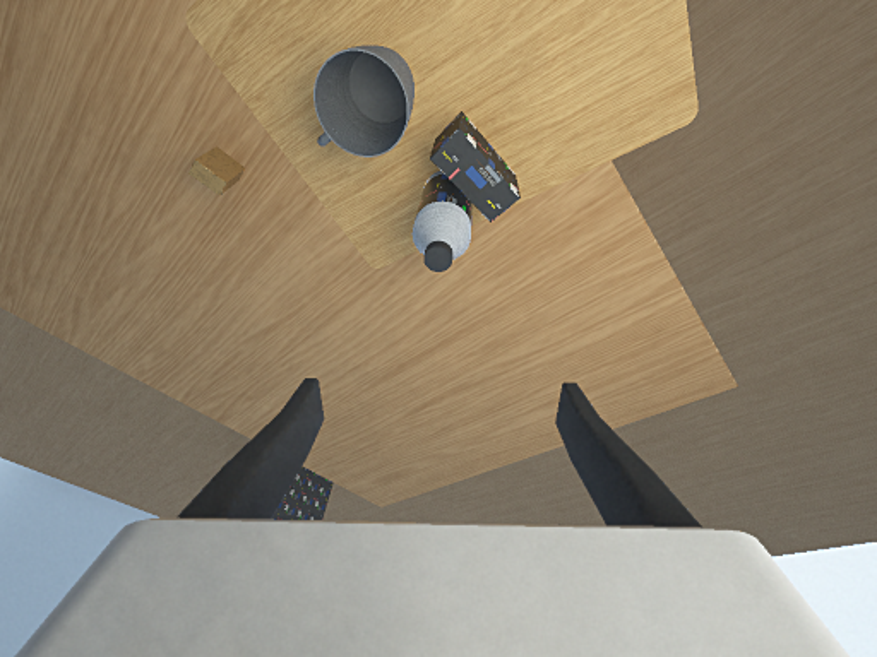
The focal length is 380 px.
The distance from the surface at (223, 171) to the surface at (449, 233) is 12.2 inches.
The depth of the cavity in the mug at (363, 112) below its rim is 4.0 inches.
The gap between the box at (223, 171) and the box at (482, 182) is 10.2 inches.
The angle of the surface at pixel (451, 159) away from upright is 90°.
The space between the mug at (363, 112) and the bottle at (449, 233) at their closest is 2.7 inches.
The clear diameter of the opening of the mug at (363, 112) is 3.5 inches.
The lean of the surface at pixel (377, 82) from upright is 90°.
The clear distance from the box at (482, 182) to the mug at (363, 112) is 1.5 inches.
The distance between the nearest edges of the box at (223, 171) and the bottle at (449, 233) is 9.5 inches.
